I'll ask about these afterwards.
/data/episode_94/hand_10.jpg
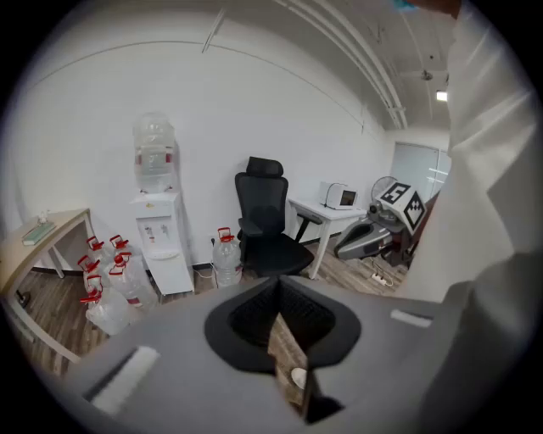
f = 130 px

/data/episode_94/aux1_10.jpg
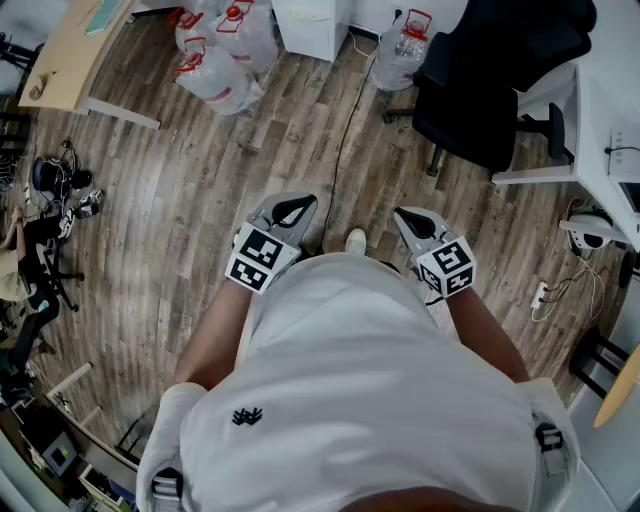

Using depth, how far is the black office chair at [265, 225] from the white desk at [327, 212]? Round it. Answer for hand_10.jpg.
~0.60m
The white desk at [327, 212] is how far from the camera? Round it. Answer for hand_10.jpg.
~1.16m
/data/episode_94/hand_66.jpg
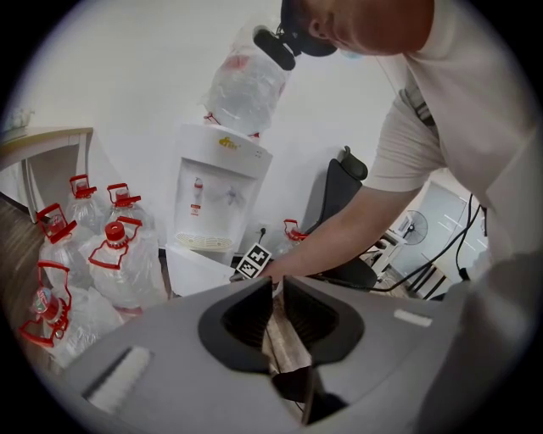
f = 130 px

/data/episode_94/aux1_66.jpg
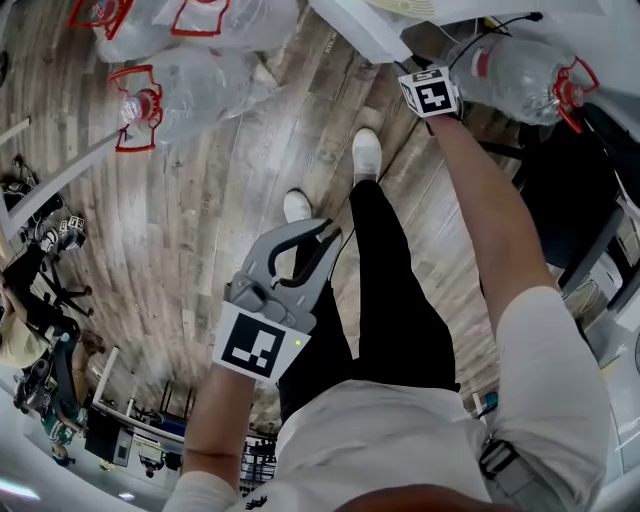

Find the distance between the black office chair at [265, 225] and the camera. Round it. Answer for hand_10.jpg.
~1.17m
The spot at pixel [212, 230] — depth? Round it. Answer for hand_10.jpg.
~1.15m
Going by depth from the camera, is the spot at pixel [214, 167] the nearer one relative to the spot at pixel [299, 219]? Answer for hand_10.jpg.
yes
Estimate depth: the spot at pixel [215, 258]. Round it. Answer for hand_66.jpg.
~0.52m
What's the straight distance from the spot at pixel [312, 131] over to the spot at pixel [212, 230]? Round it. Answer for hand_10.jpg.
~1.52m
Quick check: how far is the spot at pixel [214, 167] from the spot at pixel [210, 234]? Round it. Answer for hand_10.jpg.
~0.62m
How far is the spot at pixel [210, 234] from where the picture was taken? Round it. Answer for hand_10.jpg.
~1.15m
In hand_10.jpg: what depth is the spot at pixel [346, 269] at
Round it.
~1.54m
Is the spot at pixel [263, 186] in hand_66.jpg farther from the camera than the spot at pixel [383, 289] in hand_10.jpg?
no
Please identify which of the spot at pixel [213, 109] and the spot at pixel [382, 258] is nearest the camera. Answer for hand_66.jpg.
the spot at pixel [213, 109]
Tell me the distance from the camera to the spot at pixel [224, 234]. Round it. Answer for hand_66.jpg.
~0.50m
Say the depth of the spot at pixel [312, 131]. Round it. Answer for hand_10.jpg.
~1.28m
